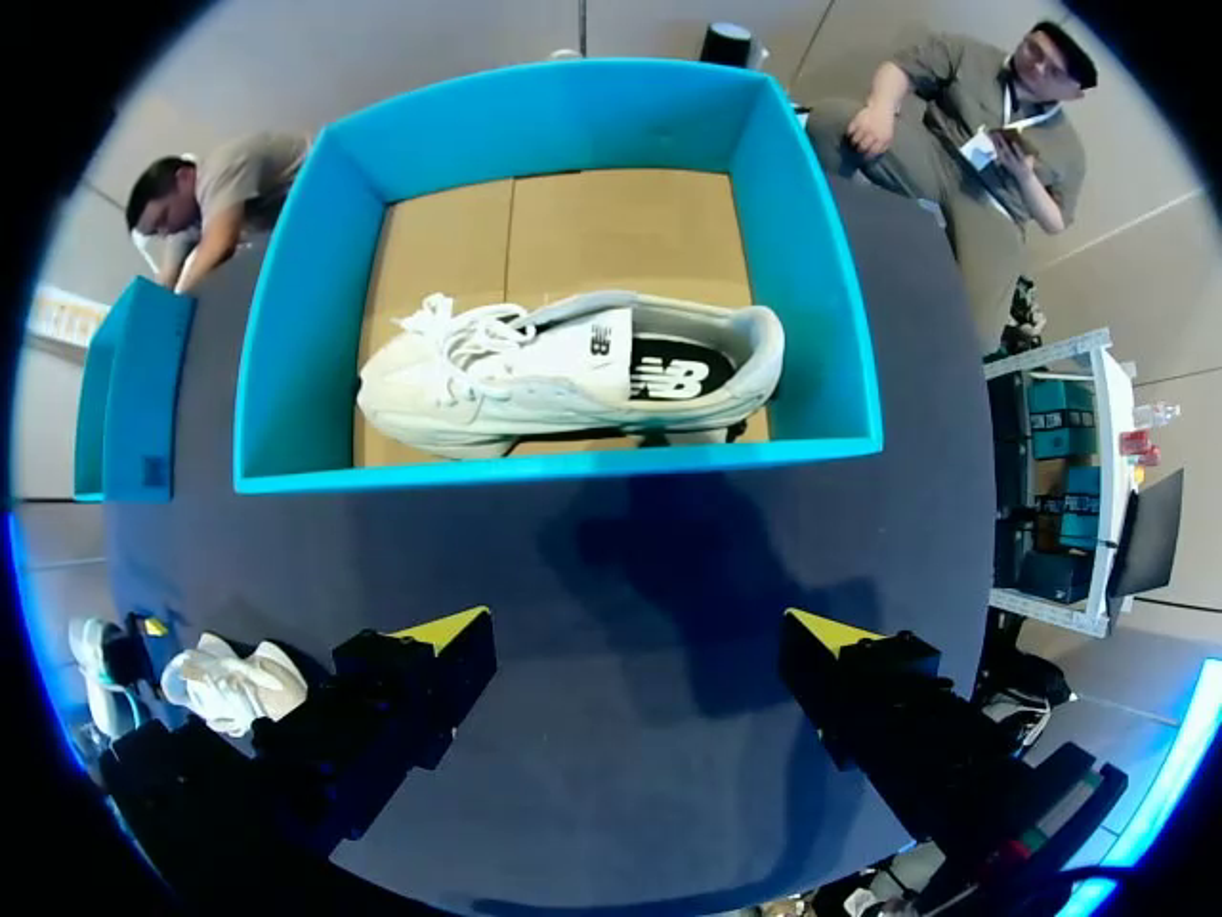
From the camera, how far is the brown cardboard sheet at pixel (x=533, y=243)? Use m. 0.303 m
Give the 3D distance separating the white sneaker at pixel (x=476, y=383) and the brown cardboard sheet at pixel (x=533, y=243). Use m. 0.179 m
